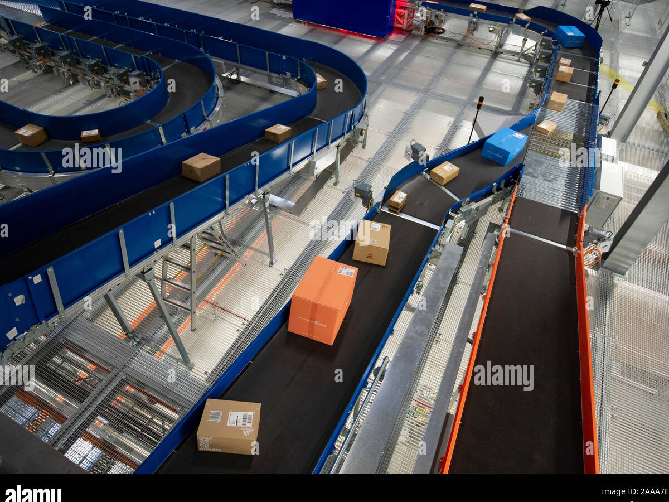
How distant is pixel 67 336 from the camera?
216 inches

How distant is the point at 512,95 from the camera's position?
1244 cm

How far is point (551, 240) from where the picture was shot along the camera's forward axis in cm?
538

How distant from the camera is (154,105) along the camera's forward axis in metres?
8.37

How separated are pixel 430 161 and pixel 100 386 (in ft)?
19.7

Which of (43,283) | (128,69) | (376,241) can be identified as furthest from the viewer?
(128,69)

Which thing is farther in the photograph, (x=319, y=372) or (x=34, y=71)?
(x=34, y=71)

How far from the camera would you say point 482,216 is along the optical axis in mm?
7790

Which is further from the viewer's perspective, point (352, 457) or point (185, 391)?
point (185, 391)

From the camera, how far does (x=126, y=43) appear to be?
1117cm

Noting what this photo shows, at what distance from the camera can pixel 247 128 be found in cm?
671

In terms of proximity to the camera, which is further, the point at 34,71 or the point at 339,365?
the point at 34,71

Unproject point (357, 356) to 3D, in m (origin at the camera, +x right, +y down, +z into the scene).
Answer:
(0.24, 1.10, 4.03)

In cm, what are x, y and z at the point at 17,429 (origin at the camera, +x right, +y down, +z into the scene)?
(-133, 75, 164)

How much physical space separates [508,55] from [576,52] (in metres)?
3.76

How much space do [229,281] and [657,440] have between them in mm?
6379

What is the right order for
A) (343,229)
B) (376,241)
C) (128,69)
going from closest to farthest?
(376,241) → (343,229) → (128,69)

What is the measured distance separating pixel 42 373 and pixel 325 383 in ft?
13.0

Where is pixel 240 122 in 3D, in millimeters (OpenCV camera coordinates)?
(-1554, -2117, 6502)

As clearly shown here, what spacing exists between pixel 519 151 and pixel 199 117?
21.2ft

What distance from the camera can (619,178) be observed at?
658 centimetres

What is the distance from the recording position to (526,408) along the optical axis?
11.5ft

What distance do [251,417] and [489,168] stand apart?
19.0 feet
